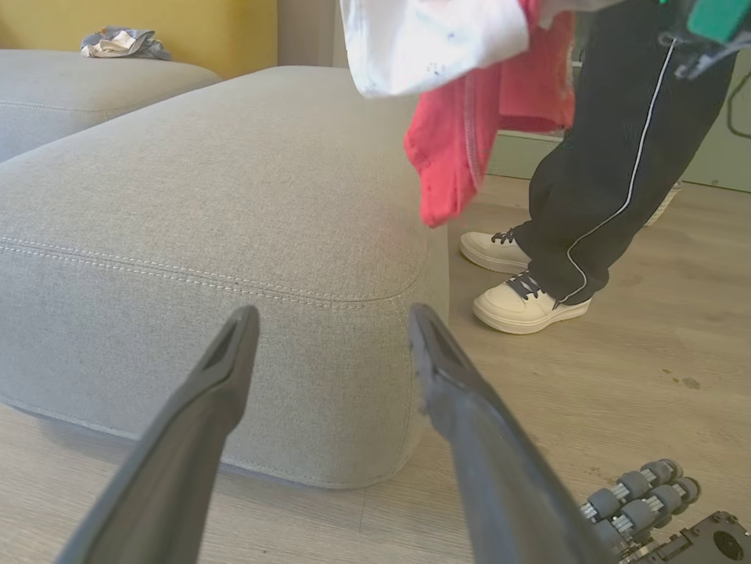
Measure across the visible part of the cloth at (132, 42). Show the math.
Physical size: about 18.4 cm
Edges: (82, 41), (161, 43)
Size in pixels = sqrt((161 - 82)^2 + (43 - 41)^2) = 79 px
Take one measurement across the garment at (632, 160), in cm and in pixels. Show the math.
Physical size: about 17.9 cm
Edges: (566, 134), (678, 179)
Size in pixels = sqrt((678 - 566)^2 + (179 - 134)^2) = 121 px
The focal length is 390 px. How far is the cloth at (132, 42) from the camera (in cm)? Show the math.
Distance from the camera = focal length * physical size / size in pixels = 390 * 18.4 / 79 = 90.8 cm
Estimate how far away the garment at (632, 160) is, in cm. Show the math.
Distance from the camera = focal length * physical size / size in pixels = 390 * 17.9 / 121 = 57.7 cm
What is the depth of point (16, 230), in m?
0.338
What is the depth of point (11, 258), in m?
0.333
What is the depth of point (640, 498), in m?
0.331
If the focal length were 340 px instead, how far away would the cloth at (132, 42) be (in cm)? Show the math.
Distance from the camera = focal length * physical size / size in pixels = 340 * 18.4 / 79 = 79.2 cm
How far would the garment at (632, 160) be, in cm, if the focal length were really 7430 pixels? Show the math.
Distance from the camera = focal length * physical size / size in pixels = 7430 * 17.9 / 121 = 1099.1 cm
